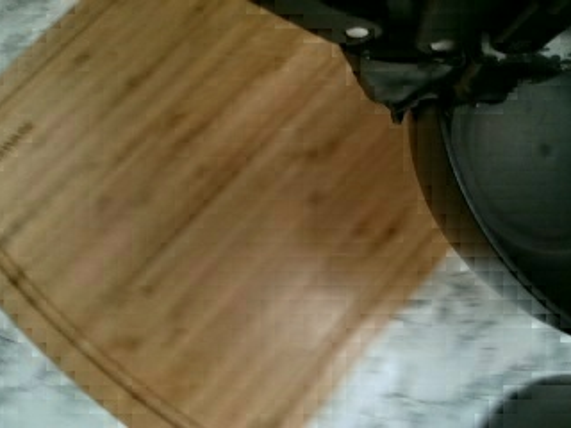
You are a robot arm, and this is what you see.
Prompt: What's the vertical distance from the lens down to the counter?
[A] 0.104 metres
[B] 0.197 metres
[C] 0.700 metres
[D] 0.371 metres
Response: [D] 0.371 metres

